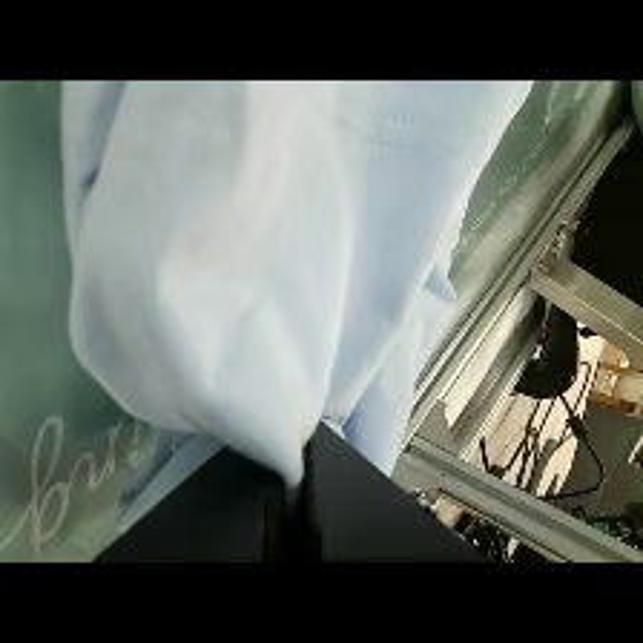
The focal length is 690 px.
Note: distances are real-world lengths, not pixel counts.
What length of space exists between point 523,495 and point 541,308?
263mm

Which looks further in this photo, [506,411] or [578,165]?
[506,411]

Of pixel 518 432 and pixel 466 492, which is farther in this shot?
pixel 518 432

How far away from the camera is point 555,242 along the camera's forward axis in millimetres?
503

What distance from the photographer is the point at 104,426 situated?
0.207 metres

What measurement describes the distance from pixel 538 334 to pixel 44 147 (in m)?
0.527

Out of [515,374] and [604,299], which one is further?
[515,374]

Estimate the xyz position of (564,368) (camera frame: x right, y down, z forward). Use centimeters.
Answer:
(23.0, 3.1, 59.8)

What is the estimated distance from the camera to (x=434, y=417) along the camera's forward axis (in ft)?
1.359

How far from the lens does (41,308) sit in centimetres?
17.2

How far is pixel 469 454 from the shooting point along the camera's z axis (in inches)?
22.52

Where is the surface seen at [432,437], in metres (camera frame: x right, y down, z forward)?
(0.078, 0.062, 0.404)

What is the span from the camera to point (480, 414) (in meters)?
0.563

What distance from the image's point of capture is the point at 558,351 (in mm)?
594

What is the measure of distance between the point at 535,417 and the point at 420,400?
1.412 feet

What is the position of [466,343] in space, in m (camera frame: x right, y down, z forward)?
(0.109, 0.007, 0.449)

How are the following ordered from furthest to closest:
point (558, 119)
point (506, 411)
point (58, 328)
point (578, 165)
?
point (506, 411) → point (578, 165) → point (558, 119) → point (58, 328)

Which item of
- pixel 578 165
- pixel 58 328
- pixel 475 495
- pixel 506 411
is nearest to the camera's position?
pixel 58 328

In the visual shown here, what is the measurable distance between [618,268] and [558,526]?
22.8cm

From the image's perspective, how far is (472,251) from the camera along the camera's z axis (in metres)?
0.413

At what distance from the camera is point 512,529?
1.199 feet

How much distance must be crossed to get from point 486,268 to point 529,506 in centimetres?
15.8

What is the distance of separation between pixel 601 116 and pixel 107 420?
0.481 m
